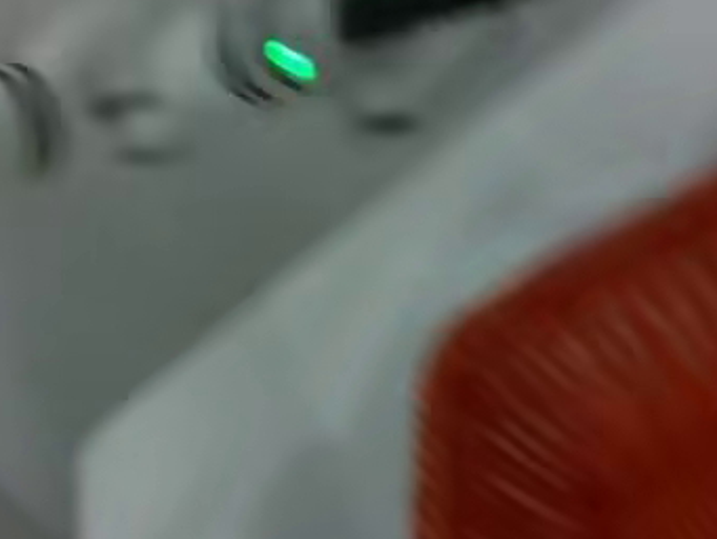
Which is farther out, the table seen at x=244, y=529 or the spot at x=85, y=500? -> The spot at x=85, y=500
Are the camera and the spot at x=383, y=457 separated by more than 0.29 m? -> Yes
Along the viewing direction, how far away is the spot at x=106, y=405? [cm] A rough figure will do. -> ~187 cm
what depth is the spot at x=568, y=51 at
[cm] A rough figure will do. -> ~89 cm
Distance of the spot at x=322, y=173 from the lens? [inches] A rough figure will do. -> ~68 in
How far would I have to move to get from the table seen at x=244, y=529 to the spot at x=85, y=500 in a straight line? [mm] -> ~206 mm
